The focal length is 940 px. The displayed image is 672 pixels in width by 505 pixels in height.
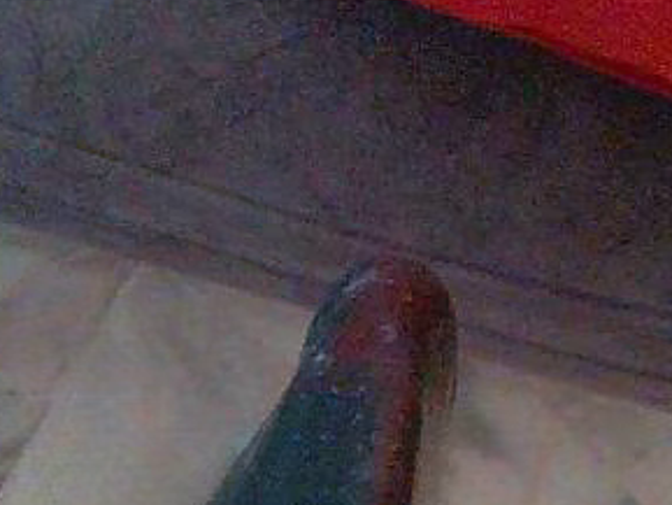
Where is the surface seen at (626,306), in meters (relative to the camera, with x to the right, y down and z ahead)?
(0.074, 0.013, 0.231)

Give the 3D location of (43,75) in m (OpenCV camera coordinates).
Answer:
(-0.071, -0.043, 0.240)

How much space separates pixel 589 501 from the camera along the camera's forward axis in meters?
0.610

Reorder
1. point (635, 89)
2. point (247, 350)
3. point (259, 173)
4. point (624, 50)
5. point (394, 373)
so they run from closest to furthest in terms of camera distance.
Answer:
1. point (394, 373)
2. point (624, 50)
3. point (635, 89)
4. point (259, 173)
5. point (247, 350)

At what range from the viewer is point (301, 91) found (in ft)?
0.736

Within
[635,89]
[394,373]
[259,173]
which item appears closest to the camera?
[394,373]

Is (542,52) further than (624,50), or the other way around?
(542,52)

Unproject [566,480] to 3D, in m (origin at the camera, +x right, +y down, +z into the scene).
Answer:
(0.154, 0.152, 0.613)

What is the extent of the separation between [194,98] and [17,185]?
0.079 metres

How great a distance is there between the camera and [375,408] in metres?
0.070

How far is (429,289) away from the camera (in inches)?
3.53

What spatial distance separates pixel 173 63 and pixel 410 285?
154 millimetres

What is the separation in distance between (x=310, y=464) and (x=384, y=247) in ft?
0.588

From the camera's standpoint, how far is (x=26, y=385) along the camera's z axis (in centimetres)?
66.1

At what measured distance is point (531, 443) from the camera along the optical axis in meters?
0.619

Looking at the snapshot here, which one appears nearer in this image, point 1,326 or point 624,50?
point 624,50

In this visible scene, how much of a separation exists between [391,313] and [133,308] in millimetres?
590

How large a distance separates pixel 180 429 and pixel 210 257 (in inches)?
15.20

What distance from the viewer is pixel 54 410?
2.148 ft

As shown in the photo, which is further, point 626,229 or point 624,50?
point 626,229

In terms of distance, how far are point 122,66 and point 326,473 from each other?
0.184 meters

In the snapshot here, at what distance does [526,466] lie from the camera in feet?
2.024

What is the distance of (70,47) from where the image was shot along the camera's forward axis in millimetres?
232
